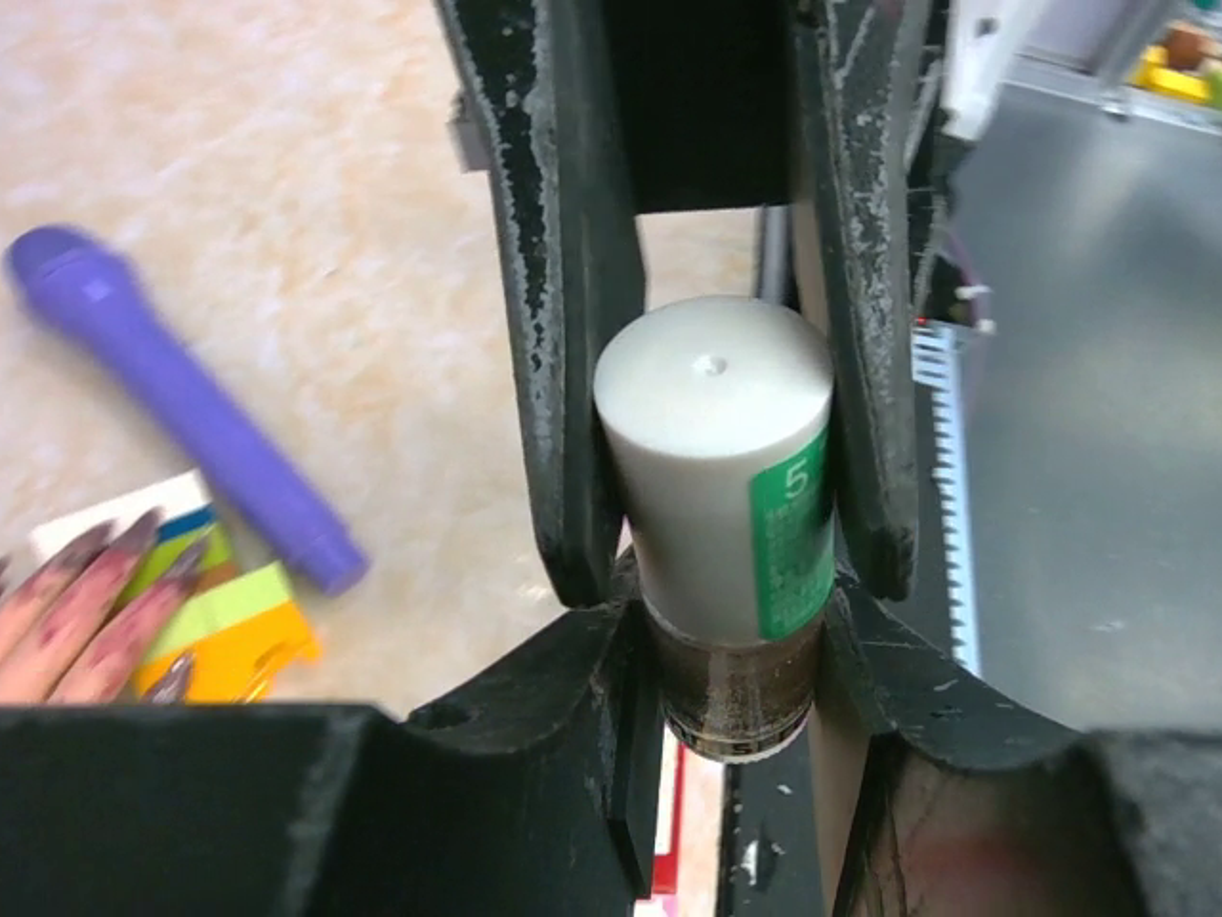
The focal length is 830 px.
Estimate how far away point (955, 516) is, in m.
0.481
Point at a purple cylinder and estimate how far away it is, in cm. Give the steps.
Position in the image: (75, 281)
Edge pixels: (27, 234), (366, 570)
Span in the image = √((366 - 27)² + (570 - 234)²) = 477 px
True span ≈ 23.3 cm
Depth = focal length × true span / span in the image = 830 × 23.3 / 477 = 40.5 cm
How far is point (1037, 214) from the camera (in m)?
0.628
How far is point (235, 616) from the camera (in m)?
0.346
